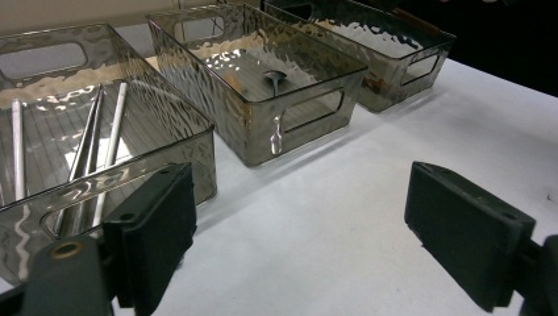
Question: how far is it the white mat @ [342, 217] to pixel [125, 223]
(Unit: cm) No need to be exact. Don't use digits.
Answer: Twenty-one centimetres

Question: Need depth of the white mat @ [342, 217] from the camera. (Unit: cm) No need to be exact. Don't use digits.
Answer: Twenty-five centimetres

Question: Find the distance between pixel [132, 163] and pixel [65, 125]. (Unit: cm) No need to be exact. Don't use digits.
Answer: Twenty centimetres

Question: Which has more distance from the camera: pixel [65, 125] or pixel [556, 117]?
Answer: Pixel [556, 117]

Question: closer to camera: pixel [248, 194] or pixel [132, 163]?
Answer: Pixel [132, 163]

Question: Identify the one closer to the camera: pixel [216, 33] or pixel [125, 223].
Answer: Pixel [125, 223]

Question: Tell me the distance between the camera and pixel [87, 16]. (Unit: cm) No need to be exact. Don't use digits.
Answer: Forty-five centimetres

